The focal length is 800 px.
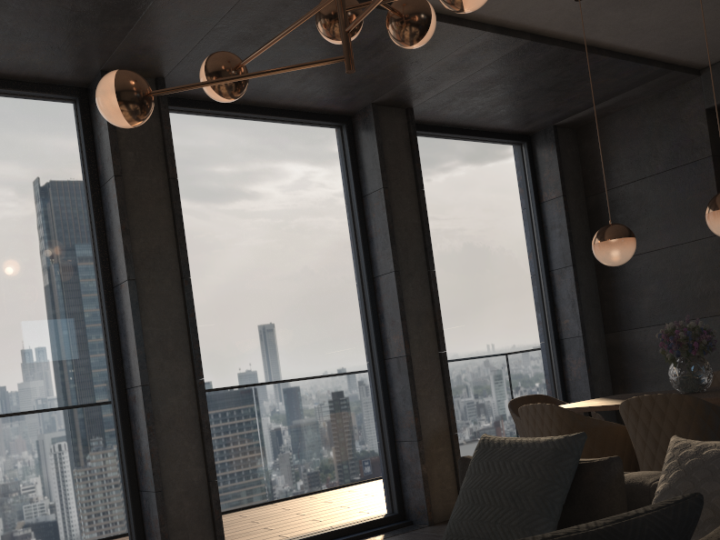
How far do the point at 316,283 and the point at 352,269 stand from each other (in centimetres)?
33

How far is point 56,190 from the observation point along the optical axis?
187 inches

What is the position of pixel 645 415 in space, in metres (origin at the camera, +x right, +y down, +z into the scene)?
(1.24, 0.63, 3.41)

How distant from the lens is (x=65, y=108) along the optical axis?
488 cm

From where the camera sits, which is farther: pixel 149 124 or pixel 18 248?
pixel 149 124

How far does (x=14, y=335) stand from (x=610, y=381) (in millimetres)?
4783

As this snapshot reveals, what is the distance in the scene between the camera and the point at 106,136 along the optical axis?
471 centimetres

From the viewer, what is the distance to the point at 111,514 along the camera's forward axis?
4522 millimetres

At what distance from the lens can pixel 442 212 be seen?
646cm

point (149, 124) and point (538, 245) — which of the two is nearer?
point (149, 124)

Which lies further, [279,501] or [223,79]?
[279,501]

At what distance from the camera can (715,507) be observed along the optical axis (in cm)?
219

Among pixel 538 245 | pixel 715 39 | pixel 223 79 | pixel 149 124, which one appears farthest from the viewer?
pixel 538 245

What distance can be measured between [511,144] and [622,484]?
482 cm

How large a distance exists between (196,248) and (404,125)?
1851mm

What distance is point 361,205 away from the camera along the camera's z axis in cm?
595

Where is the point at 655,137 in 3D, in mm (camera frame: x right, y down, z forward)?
(2353, -1044, 6547)

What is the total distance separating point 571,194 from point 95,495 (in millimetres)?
4591

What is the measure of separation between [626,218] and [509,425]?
1.98 meters

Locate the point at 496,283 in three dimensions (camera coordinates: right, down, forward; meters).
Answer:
(1.13, 0.11, 6.67)

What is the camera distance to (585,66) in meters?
5.72

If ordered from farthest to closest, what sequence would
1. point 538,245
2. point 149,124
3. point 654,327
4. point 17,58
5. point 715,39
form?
point 538,245, point 654,327, point 715,39, point 149,124, point 17,58

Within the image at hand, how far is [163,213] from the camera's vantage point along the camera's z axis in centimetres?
481
